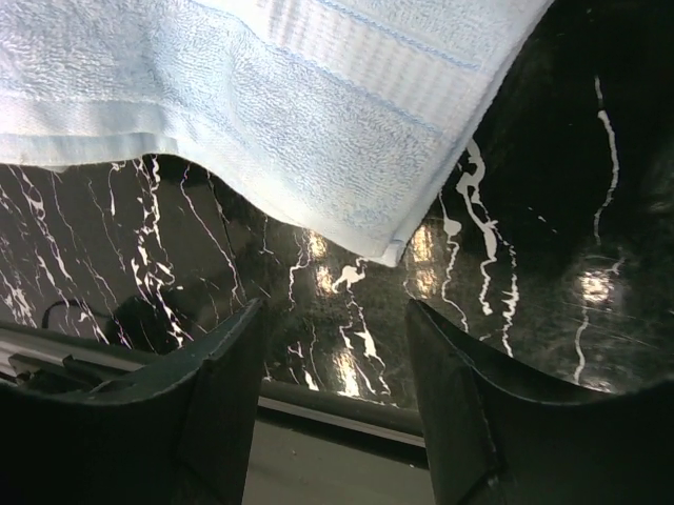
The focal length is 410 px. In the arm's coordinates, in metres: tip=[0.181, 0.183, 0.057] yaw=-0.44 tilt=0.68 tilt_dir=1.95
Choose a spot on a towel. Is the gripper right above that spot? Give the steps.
Towel: pixel (335, 110)
Where the gripper would land: (390, 262)
Error right in the image ≈ -0.014 m
Error up in the image ≈ 0.065 m
Image right, in the arm's axes = (cos(yaw), sin(yaw)) = (cos(-0.44), sin(-0.44)) = (0.905, -0.426)
Image up, in the arm's axes = (-sin(yaw), cos(yaw)) = (0.426, 0.905)
Move = error right * image right + error up * image up = -0.014 * (0.905, -0.426) + 0.065 * (0.426, 0.905) = (0.015, 0.065) m
New position = tip + move = (0.181, 0.183) + (0.015, 0.065) = (0.196, 0.248) m
Length of the move = sqrt(0.015^2 + 0.065^2) = 0.067 m
Lined up (within 0.02 m)? 0.067 >= 0.02, so no
